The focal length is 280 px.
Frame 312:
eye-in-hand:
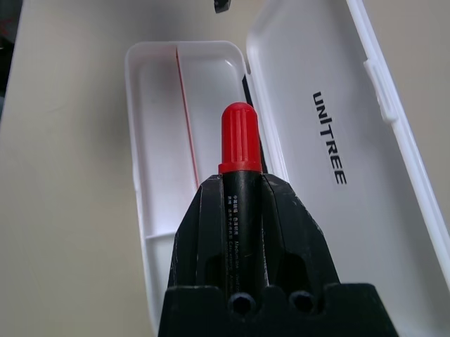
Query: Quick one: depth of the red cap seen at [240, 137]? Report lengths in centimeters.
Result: 12.4
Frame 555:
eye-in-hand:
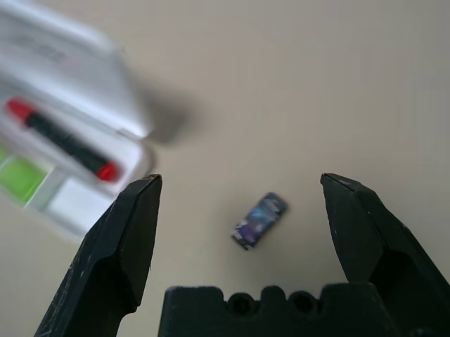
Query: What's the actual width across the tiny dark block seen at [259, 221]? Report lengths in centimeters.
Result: 1.9
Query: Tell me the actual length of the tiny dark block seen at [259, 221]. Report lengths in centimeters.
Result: 4.3
